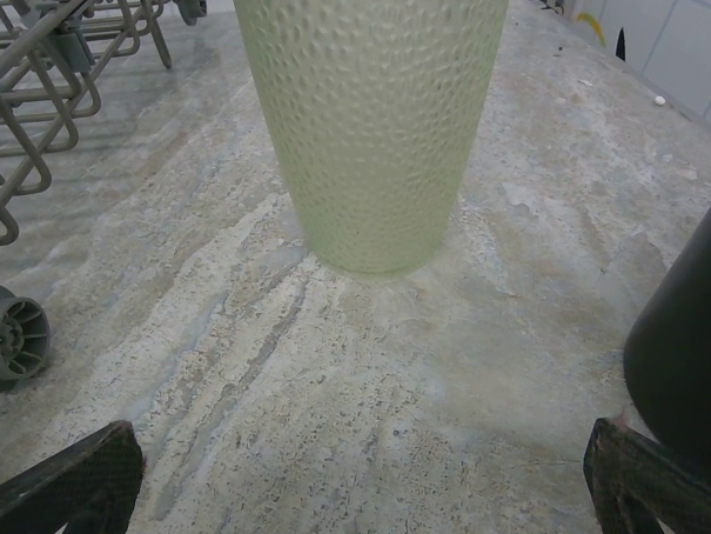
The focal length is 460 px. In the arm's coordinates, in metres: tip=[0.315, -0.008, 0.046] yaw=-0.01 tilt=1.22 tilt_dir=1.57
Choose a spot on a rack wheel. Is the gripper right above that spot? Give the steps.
Rack wheel: pixel (9, 324)
Where the gripper would land: (368, 510)
Gap right in the image ≈ -0.110 m
Gap up in the image ≈ 0.048 m
Image right, in the arm's axes = (cos(yaw), sin(yaw)) = (cos(-0.01), sin(-0.01)) = (1.000, -0.010)
Image up, in the arm's axes = (-sin(yaw), cos(yaw)) = (0.010, 1.000)
Move = gap right · image right + gap up · image up = -0.110 · (1.000, -0.010) + 0.048 · (0.010, 1.000) = (-0.110, 0.049) m
New position = tip + move = (0.315, -0.008) + (-0.110, 0.049) = (0.205, 0.041) m
Length of the move = √((-0.110)² + 0.049²) = 0.120 m
Lined up (within 0.02 m)? 0.120 ≥ 0.02, so no
